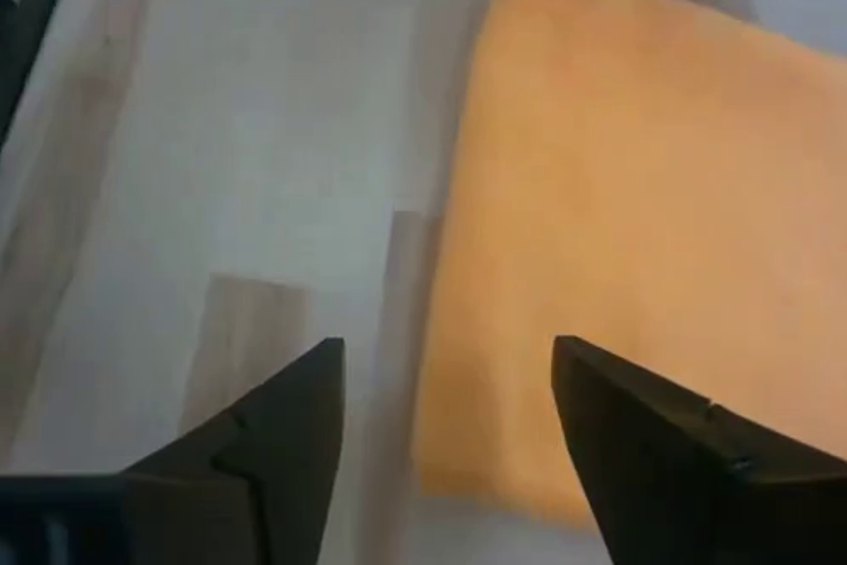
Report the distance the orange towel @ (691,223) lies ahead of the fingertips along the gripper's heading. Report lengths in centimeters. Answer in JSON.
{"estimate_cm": 7.6}
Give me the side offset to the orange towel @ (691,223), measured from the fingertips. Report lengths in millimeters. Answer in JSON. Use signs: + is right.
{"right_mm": 86}
